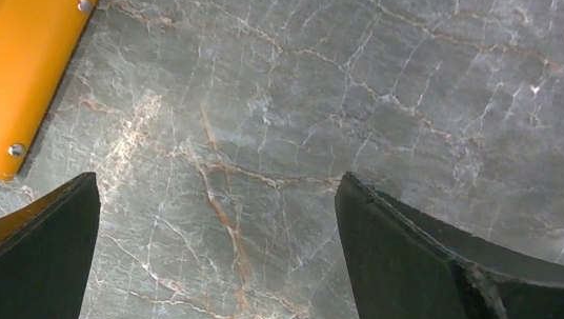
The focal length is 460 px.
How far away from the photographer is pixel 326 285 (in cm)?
20.1

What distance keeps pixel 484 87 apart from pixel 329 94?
60 mm

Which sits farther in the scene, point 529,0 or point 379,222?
point 529,0

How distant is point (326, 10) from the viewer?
0.625ft

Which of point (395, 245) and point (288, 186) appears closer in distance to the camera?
point (395, 245)

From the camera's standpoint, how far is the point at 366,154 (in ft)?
0.64

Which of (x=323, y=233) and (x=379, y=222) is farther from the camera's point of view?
(x=323, y=233)

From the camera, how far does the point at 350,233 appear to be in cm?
13.6

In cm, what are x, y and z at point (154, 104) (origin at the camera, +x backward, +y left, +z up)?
(-19.8, 5.7, 2.5)

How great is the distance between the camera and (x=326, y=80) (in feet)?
0.63

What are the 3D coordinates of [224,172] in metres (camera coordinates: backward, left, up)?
(-0.199, 0.025, -0.005)

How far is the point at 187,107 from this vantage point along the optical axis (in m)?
0.20

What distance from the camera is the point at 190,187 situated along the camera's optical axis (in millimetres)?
200

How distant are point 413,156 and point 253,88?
71 mm

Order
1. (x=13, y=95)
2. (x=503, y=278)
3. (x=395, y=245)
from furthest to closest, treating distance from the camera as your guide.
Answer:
(x=13, y=95) > (x=395, y=245) > (x=503, y=278)

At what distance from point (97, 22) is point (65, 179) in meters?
0.07

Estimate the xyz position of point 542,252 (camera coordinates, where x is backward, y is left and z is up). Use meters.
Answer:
(-0.195, -0.101, -0.036)

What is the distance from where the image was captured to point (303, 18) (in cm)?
19.1

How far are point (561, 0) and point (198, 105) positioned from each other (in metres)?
0.15

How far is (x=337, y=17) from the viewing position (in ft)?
0.63

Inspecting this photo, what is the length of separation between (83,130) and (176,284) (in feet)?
0.27

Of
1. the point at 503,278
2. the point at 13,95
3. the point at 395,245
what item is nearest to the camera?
the point at 503,278

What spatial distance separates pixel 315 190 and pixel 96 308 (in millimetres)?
116
